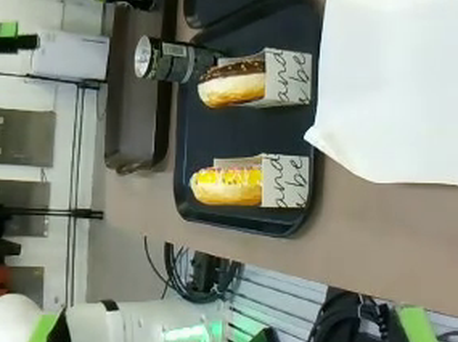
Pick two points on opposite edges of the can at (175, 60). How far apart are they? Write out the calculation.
Actual span ≈ 4.7 cm
Opposite edges: (172, 81), (179, 42)
Span in the image = √((179 − 172)² + (81 − 42)²) = 40 px
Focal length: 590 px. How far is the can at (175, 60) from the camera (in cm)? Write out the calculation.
Distance from the camera = focal length × actual span / span in the image = 590 × 4.7 / 40 = 69.3 cm
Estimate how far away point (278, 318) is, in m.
0.829
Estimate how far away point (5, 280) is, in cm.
357.5
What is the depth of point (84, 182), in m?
3.804
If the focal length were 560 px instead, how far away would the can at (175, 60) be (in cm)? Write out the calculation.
Distance from the camera = focal length × actual span / span in the image = 560 × 4.7 / 40 = 65.8 cm
